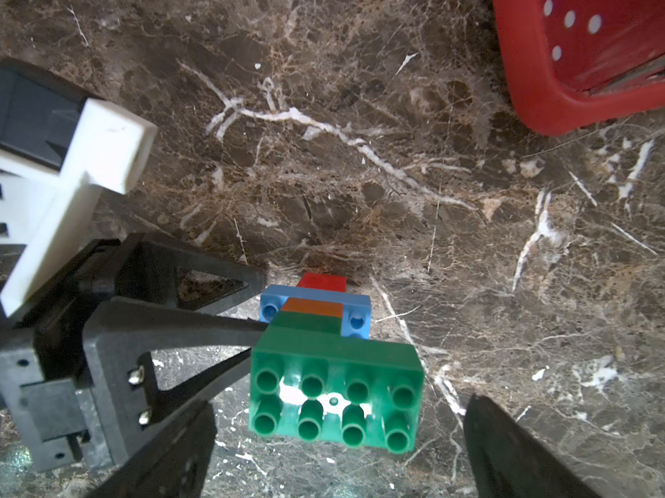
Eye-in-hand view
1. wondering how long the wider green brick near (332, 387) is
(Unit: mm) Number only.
62
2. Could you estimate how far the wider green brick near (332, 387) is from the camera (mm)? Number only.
105
